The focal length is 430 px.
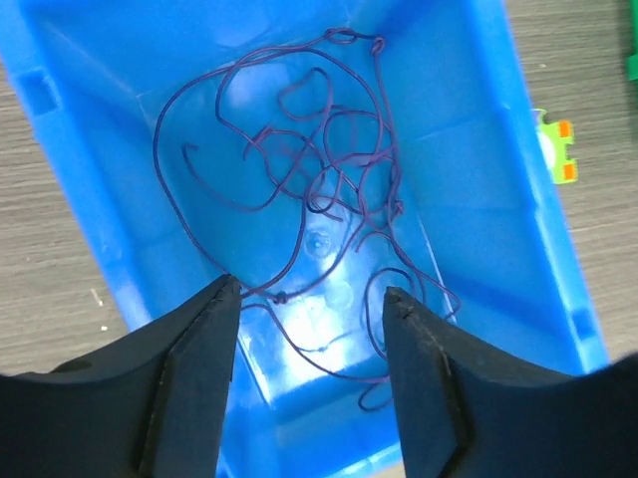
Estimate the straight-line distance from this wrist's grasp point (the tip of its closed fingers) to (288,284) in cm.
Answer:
10.0

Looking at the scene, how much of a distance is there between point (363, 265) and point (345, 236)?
20 millimetres

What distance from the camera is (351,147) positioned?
0.800 ft

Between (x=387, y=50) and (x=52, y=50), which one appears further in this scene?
(x=387, y=50)

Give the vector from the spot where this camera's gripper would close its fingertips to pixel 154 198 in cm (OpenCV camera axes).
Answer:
(-6.9, -3.6, 3.8)

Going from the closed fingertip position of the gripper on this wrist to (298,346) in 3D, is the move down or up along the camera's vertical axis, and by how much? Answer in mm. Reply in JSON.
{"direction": "down", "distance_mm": 44}

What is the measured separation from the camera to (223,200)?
23.7cm

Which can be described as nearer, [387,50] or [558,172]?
[387,50]

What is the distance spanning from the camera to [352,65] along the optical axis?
0.24 metres

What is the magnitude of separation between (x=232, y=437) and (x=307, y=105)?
0.17 meters

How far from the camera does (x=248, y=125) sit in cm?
23.5

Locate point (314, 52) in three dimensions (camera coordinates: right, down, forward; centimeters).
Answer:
(-0.2, -10.2, 23.5)

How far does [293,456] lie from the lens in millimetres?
228

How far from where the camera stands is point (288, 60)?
23.5 centimetres

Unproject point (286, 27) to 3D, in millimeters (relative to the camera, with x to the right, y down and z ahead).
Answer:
(-16, -104, 212)

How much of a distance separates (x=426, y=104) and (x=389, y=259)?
0.10 metres

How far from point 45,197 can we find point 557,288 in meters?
0.25

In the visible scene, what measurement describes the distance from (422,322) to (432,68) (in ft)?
0.39

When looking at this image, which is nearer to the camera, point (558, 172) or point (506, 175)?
point (506, 175)

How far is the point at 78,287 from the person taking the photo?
0.769 feet

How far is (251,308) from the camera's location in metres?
0.25

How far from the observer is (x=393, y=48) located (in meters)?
0.20

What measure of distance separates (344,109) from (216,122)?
0.07m

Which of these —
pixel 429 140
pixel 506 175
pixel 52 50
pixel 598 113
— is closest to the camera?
pixel 52 50

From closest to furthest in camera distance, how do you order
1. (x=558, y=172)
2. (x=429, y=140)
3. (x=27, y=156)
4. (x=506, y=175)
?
1. (x=506, y=175)
2. (x=429, y=140)
3. (x=27, y=156)
4. (x=558, y=172)

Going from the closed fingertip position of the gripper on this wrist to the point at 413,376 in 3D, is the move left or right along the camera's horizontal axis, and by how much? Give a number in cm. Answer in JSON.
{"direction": "right", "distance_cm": 2.5}

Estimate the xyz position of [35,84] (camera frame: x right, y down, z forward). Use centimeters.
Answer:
(-8.2, -4.5, 12.3)
